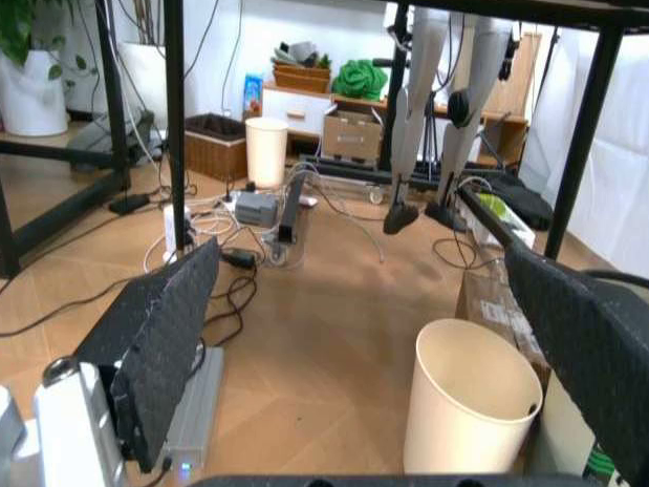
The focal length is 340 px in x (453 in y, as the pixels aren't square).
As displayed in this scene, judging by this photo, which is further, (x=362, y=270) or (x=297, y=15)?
(x=297, y=15)

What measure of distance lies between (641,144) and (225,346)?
1.798m

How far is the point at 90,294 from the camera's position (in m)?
1.086

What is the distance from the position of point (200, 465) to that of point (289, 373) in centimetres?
29.8

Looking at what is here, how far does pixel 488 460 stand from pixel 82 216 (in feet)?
5.435

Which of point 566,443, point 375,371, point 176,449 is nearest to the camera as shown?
point 566,443

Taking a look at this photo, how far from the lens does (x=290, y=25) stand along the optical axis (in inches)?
96.46

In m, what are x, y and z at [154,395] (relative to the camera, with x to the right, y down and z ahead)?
(-0.038, 0.025, 0.075)

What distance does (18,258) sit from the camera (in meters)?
1.114

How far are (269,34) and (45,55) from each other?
1.425m

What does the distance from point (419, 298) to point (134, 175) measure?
1.630 m

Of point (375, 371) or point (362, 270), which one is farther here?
point (362, 270)

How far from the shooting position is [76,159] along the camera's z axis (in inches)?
66.47

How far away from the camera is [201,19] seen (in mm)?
2464

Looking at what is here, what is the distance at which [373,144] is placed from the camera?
2.138 meters

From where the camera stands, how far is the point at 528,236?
157.6 centimetres

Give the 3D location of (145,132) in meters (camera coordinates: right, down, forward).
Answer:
(-1.119, -0.519, 2.117)

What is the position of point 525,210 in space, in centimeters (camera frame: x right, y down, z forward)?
(115.3, -14.2, 191.5)

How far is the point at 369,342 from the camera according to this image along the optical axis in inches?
41.86

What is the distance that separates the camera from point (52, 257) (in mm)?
1216

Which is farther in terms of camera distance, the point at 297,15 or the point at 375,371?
the point at 297,15

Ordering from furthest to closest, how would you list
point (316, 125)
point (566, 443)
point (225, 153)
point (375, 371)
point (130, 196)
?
point (316, 125) > point (225, 153) > point (130, 196) > point (375, 371) > point (566, 443)

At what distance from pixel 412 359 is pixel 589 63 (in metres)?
1.668
